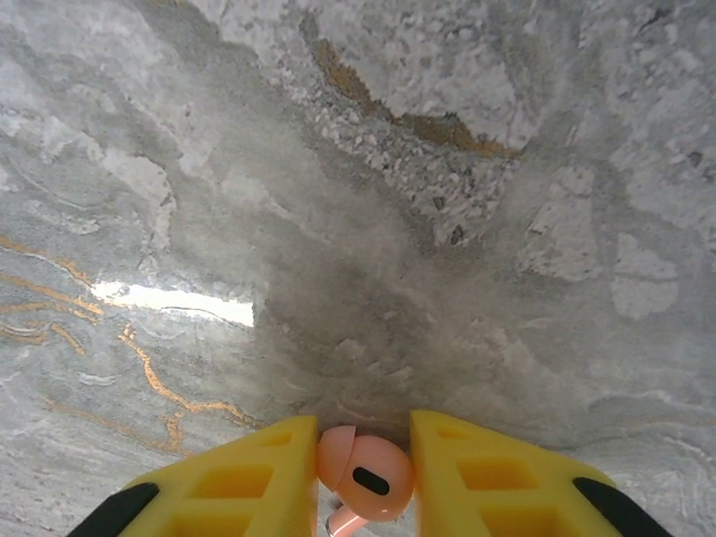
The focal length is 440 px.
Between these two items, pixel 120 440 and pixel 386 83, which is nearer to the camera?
pixel 386 83

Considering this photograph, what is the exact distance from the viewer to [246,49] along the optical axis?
6.8 cm

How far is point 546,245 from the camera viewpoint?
0.08 meters

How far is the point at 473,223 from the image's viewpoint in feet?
0.25

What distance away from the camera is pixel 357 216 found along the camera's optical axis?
7.7 cm

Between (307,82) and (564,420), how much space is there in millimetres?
82

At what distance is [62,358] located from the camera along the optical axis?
94 millimetres

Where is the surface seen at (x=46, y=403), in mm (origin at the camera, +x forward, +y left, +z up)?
(99, 72, -31)

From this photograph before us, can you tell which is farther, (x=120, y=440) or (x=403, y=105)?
(x=120, y=440)

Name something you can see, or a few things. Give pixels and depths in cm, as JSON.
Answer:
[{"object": "marble table", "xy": [336, 225], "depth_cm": 7.8}]

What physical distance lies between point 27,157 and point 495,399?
100mm

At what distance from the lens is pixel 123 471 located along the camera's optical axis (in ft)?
0.35

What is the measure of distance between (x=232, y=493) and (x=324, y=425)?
0.03 metres

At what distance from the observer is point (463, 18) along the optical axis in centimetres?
6.4

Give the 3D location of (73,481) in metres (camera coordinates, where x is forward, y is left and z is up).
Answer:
(0.108, 0.072, -0.053)

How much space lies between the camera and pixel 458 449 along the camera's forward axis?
0.07 meters
